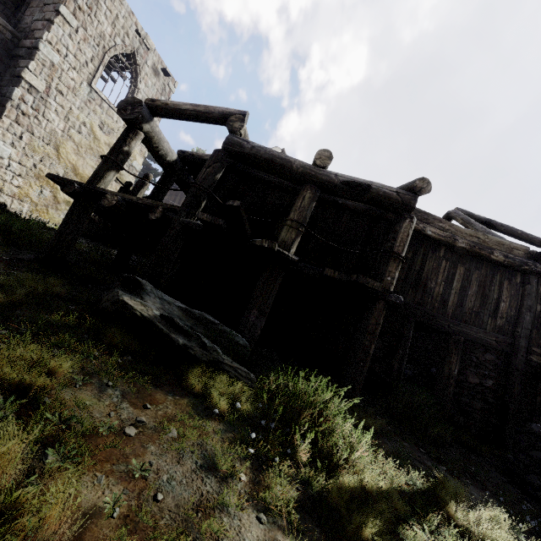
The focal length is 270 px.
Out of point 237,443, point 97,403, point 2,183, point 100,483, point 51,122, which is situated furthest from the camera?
point 51,122

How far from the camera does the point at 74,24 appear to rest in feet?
35.2

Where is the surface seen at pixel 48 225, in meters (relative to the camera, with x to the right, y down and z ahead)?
(-9.52, -1.94, 11.61)

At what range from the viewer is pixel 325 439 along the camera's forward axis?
345cm

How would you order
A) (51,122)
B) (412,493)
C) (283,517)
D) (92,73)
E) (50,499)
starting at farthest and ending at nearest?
(92,73) > (51,122) > (412,493) > (283,517) > (50,499)

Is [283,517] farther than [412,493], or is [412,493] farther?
[412,493]

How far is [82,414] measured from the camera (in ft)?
7.81

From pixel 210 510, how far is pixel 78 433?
122cm

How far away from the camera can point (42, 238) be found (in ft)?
25.1

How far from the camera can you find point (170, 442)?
2.53 m

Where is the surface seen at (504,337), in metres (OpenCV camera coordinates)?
(6.67, 1.92, 7.72)

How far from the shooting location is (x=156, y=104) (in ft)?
21.5

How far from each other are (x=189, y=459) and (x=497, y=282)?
9.48 m

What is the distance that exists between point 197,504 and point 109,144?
15.6 metres

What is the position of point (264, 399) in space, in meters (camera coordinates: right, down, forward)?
(-0.09, 1.86, 3.90)

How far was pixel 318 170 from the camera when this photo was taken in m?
6.09

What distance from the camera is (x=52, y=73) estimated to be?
1048 centimetres

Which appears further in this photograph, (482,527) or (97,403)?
(482,527)

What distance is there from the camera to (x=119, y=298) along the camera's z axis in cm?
412

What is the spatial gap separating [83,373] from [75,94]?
13505 mm

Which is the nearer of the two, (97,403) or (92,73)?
(97,403)

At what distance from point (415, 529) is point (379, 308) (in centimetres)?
350

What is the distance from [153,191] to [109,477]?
826 cm
